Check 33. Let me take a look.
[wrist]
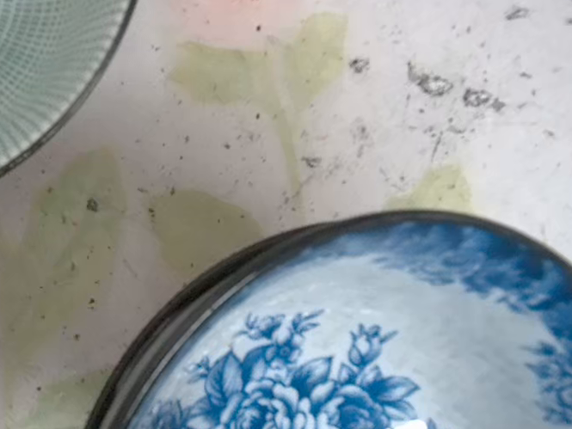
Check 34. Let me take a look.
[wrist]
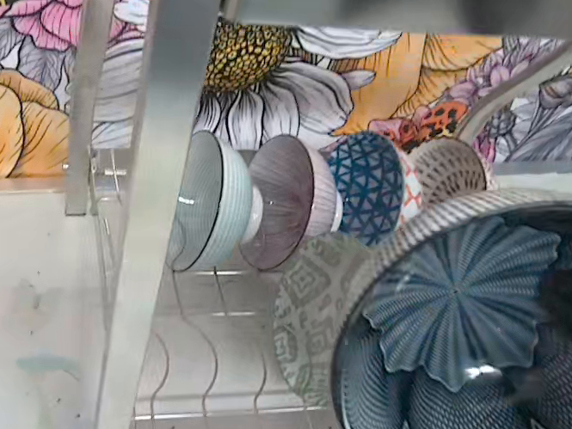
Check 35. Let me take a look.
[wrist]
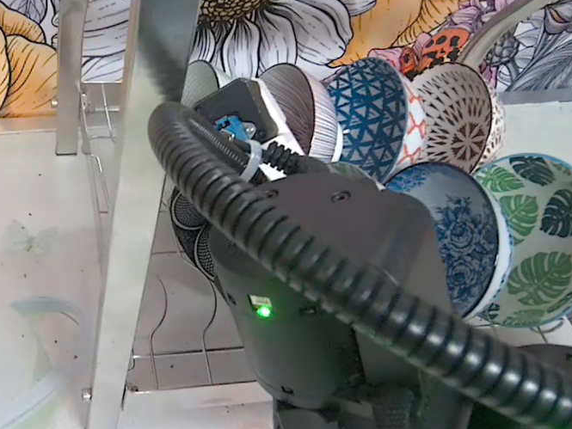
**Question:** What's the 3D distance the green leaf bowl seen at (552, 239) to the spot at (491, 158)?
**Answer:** approx. 7.3 cm

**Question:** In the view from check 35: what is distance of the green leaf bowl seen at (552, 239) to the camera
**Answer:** approx. 52.2 cm

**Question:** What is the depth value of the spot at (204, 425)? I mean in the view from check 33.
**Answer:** approx. 13.2 cm

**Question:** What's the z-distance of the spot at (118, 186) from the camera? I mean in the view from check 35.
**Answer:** approx. 21.5 cm

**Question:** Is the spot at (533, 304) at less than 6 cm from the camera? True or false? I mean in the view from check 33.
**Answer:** false

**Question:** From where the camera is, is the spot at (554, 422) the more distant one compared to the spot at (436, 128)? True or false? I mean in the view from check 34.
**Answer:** false

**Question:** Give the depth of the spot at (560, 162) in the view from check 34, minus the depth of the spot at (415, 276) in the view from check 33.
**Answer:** 79.2 cm

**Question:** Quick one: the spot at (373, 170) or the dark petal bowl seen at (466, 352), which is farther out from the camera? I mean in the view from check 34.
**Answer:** the spot at (373, 170)

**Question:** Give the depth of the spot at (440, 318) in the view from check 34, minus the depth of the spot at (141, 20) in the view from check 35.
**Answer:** 6.8 cm

